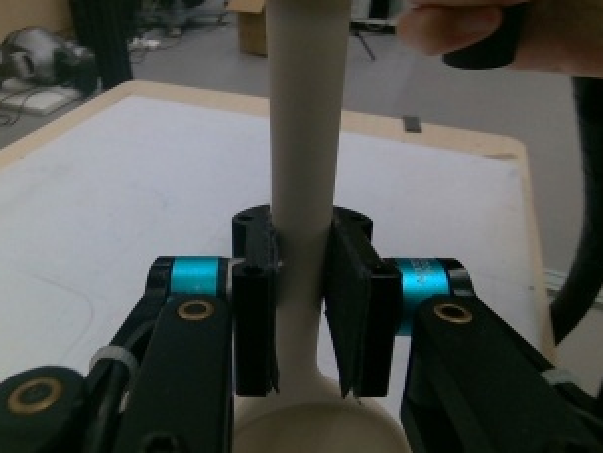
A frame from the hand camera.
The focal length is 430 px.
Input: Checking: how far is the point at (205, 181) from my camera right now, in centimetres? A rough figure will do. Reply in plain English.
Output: The point at (205, 181) appears at a camera distance of 42 centimetres.
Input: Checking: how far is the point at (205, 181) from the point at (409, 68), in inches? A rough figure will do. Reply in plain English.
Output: The segment joining the point at (205, 181) and the point at (409, 68) has a length of 99 inches.
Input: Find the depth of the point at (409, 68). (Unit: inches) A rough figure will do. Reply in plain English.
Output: The point at (409, 68) sits 105 inches from the camera.
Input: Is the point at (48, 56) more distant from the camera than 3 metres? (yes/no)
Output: No.
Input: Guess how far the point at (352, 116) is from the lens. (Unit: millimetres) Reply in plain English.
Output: The point at (352, 116) appears at a camera distance of 600 millimetres.
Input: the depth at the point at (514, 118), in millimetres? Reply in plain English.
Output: Looking through the camera, the point at (514, 118) is about 2123 millimetres away.
